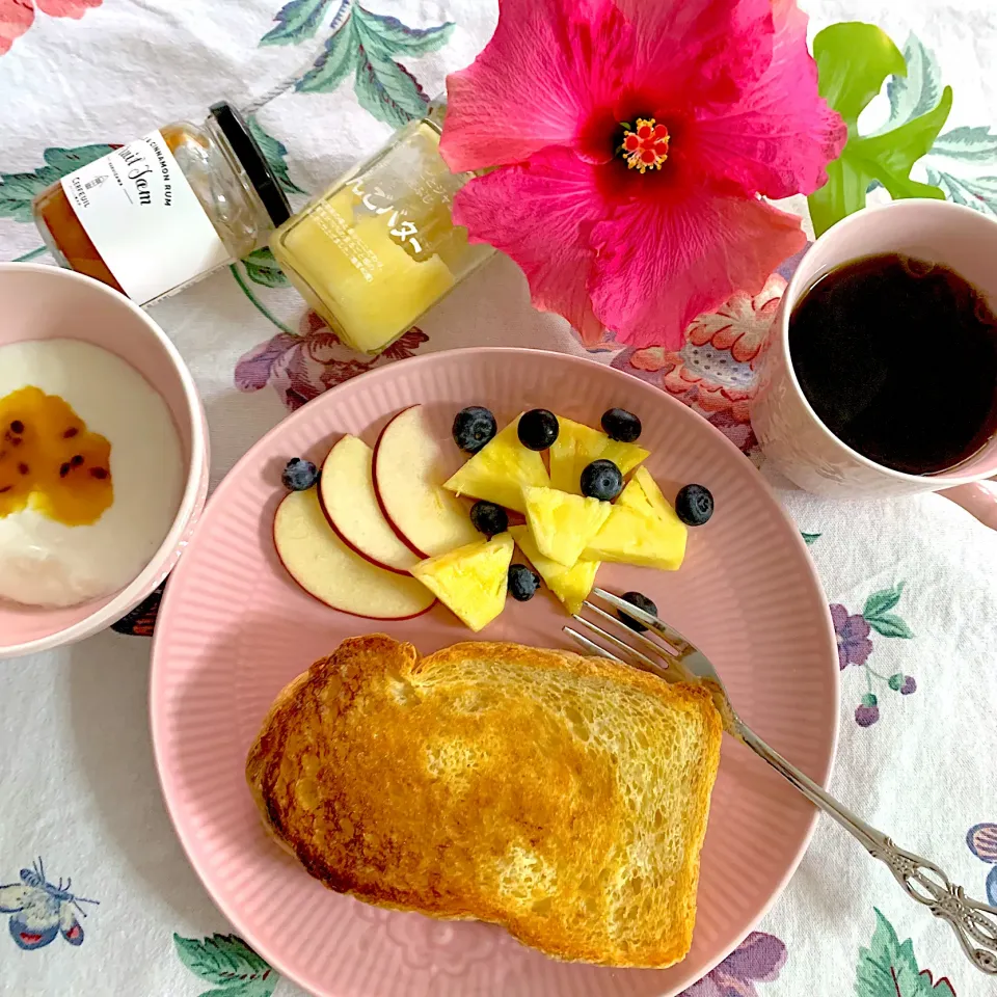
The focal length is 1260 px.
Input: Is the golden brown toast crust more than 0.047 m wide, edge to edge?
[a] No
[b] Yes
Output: [b]
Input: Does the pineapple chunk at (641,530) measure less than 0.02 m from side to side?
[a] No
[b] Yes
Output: [a]
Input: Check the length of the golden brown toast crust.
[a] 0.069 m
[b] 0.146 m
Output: [b]
